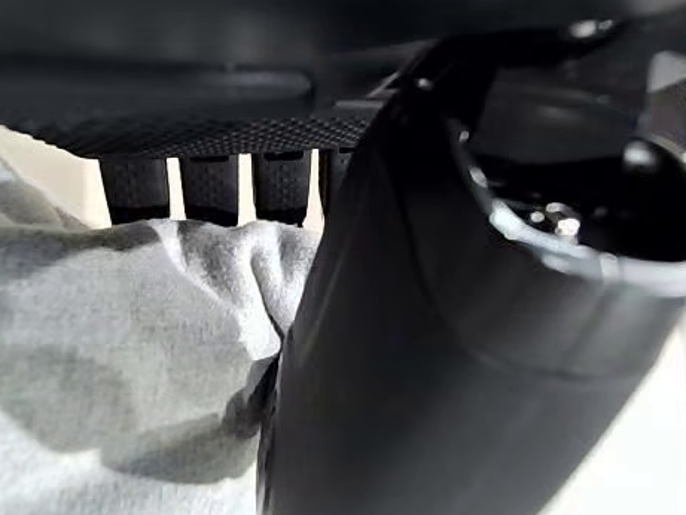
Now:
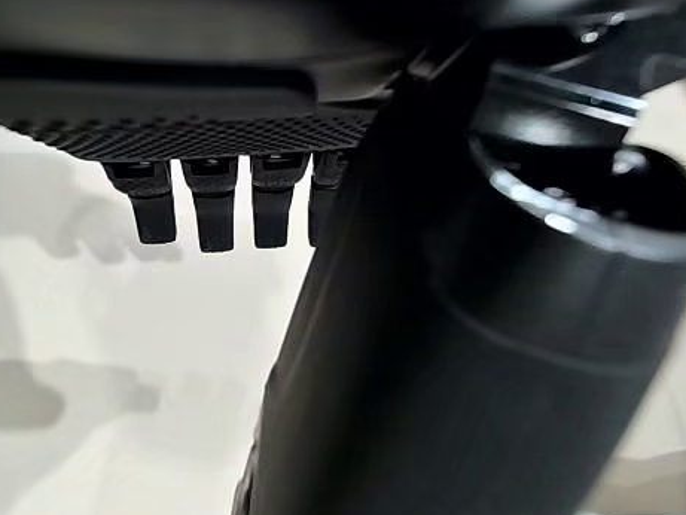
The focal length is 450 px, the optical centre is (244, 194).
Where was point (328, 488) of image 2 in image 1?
on the gripper
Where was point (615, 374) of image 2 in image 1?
on the gripper
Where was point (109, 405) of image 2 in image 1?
hidden
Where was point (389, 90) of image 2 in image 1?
on the gripper
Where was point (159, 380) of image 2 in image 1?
hidden
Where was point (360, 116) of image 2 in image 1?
on the gripper
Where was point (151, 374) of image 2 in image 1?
hidden
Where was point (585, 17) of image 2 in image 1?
on the gripper
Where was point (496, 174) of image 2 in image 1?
on the gripper
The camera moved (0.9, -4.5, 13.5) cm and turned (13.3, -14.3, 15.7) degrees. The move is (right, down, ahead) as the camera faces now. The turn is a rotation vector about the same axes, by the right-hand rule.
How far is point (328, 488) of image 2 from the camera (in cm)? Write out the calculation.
Same point in image 1: it moves with the camera, so can't triangulate
Estimated depth: about 6.6 cm
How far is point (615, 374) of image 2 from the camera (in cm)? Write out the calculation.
Same point in image 1: it moves with the camera, so can't triangulate
Estimated depth: about 4.9 cm
